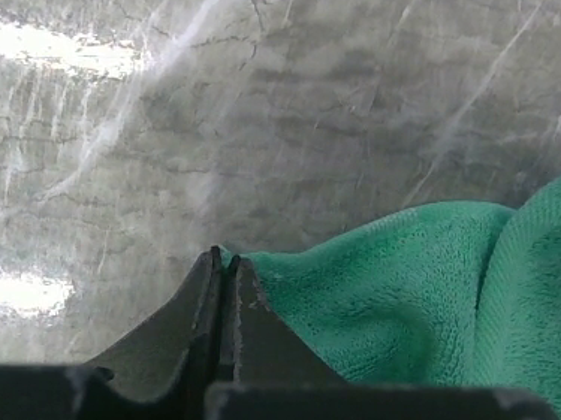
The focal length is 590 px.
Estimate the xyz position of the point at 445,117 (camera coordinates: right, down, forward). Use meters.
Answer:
(0.043, -0.025, 0.157)

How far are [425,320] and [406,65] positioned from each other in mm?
67

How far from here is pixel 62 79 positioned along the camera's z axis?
13.9 cm

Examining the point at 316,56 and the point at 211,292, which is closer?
the point at 211,292

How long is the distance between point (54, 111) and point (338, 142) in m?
0.072

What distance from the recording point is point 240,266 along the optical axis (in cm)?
13.5

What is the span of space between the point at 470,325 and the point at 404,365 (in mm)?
21

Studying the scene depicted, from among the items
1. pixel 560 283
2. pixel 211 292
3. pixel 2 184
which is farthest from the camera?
pixel 560 283

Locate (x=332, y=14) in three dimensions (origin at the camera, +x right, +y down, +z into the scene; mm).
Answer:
(13, -49, 147)

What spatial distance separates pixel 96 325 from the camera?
0.495 feet

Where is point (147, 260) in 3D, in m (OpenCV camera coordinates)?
(-0.034, 0.013, 0.150)

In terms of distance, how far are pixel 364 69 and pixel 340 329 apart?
0.069m

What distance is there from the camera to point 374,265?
6.21 inches

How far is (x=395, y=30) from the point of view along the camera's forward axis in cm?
15.0

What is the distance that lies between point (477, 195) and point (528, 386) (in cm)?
5.4

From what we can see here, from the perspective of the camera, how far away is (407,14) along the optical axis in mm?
150

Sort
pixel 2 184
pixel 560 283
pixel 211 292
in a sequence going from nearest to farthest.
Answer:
pixel 211 292 → pixel 2 184 → pixel 560 283

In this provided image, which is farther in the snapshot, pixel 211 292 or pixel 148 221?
pixel 148 221

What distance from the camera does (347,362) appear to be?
159mm

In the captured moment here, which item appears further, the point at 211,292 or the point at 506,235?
the point at 506,235

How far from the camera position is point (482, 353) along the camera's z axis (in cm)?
16.2

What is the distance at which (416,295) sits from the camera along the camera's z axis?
158 mm

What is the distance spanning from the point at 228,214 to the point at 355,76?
0.048m
